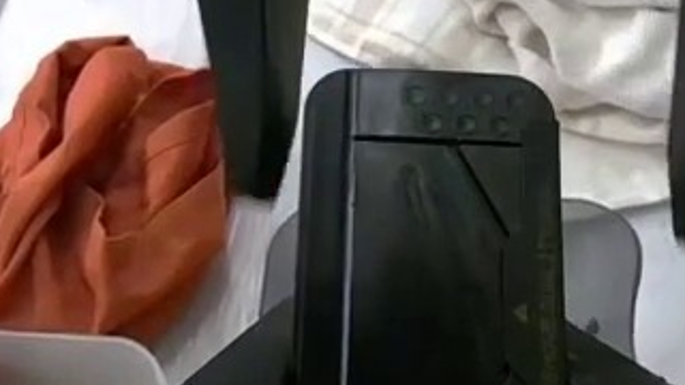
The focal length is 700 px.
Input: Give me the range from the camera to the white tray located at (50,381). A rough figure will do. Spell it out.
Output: Thirty-one centimetres.
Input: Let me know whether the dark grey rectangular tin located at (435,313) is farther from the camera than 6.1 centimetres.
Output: Yes.
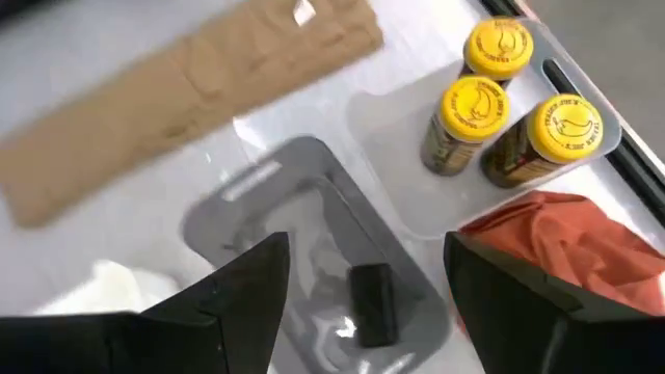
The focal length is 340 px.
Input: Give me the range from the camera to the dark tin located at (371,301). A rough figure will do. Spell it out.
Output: Twenty-five centimetres.
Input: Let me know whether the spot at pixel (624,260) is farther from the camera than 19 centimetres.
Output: Yes.
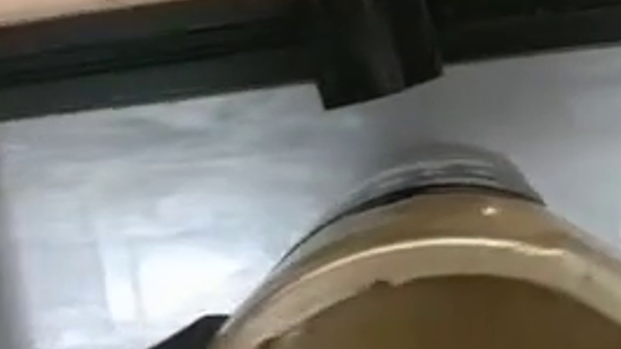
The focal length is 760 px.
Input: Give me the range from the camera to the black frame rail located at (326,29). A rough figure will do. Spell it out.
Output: Fifteen centimetres.
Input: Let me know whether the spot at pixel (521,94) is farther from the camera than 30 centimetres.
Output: No.
